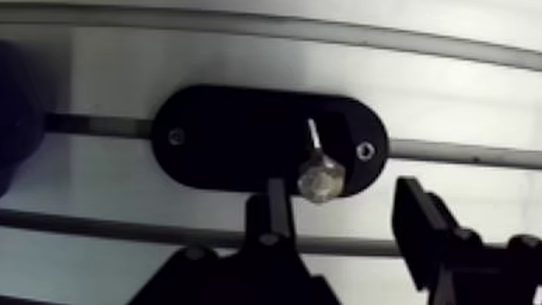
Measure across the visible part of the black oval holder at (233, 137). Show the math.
Real size ≈ 10.3 cm
Opposite edges: (150, 132), (388, 150)
Size in pixels = √((388 - 150)² + (150 - 132)²) = 239 px
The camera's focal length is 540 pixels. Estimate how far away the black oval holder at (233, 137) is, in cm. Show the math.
Distance from the camera = focal length × real size / size in pixels = 540 × 10.3 / 239 = 23.3 cm
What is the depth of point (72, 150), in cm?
24.0
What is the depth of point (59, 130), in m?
0.240
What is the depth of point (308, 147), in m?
0.215
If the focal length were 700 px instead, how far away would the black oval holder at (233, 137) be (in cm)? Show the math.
Distance from the camera = focal length × real size / size in pixels = 700 × 10.3 / 239 = 30.2 cm
